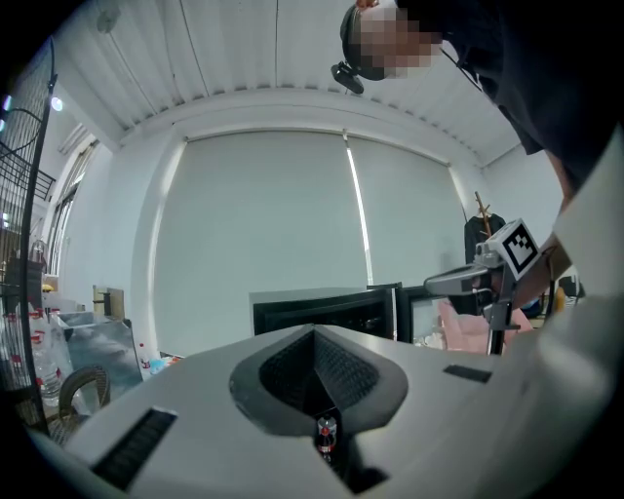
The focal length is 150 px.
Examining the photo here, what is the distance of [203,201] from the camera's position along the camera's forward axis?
1.102 meters

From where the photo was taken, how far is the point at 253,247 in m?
1.078

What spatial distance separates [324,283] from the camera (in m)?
1.085

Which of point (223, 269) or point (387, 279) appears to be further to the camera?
point (387, 279)

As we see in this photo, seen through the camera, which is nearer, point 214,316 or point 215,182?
point 214,316

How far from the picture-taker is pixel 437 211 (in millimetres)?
1403

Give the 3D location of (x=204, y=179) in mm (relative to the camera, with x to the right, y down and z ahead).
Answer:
(-999, -669, 1142)

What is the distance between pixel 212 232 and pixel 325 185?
1044 millimetres

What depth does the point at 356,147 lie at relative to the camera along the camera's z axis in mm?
1410

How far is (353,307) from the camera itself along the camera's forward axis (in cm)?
34.8

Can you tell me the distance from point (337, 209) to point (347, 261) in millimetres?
455

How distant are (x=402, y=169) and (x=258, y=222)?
170.4cm

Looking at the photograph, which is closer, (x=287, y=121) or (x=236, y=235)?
(x=236, y=235)

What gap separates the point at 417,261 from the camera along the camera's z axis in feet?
4.028

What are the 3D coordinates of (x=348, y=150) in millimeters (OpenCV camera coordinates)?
(419, -1079, 1385)

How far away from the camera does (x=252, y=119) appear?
121.8 centimetres

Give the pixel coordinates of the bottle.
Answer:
(327, 436)

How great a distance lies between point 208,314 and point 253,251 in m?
0.597
